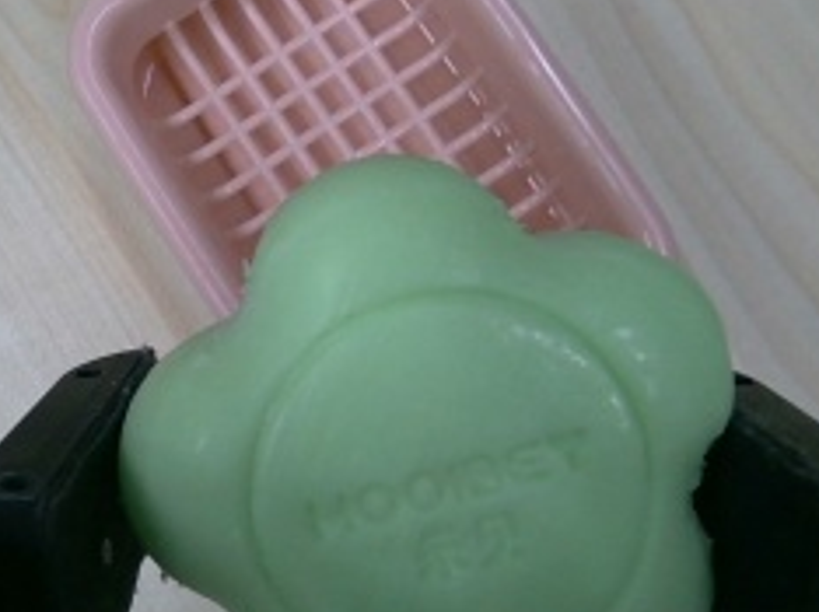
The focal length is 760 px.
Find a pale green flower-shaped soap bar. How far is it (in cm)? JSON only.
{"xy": [414, 445], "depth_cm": 6.9}
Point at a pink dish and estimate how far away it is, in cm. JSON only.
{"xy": [295, 47], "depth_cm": 16.9}
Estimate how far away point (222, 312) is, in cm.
15.1
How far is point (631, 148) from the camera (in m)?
0.18
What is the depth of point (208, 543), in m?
0.07
